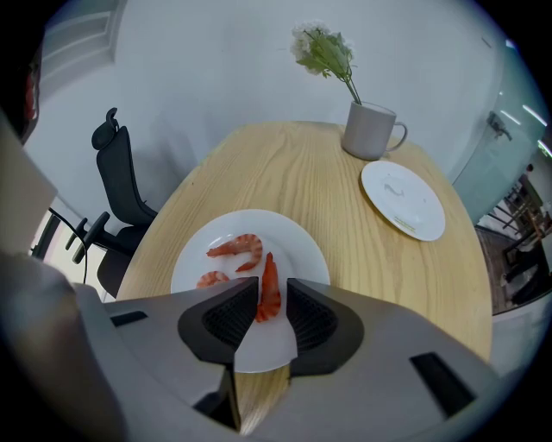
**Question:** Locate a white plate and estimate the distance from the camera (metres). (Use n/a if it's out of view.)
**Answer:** x=306, y=251, 0.123 metres

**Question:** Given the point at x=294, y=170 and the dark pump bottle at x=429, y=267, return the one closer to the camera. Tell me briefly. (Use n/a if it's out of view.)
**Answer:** n/a

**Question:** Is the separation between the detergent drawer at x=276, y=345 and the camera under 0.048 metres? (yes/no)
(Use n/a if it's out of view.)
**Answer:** n/a

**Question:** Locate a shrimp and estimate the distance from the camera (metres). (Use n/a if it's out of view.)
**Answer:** x=269, y=277, 0.109 metres

